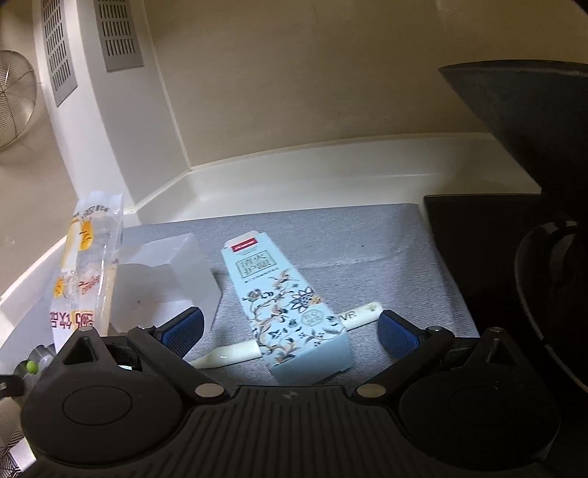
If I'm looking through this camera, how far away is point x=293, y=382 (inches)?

4.6 inches.

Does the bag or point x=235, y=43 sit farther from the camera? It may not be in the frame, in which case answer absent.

Point x=235, y=43.

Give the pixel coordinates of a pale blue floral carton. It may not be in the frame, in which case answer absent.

x=286, y=305

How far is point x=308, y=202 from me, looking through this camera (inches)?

14.0 inches.

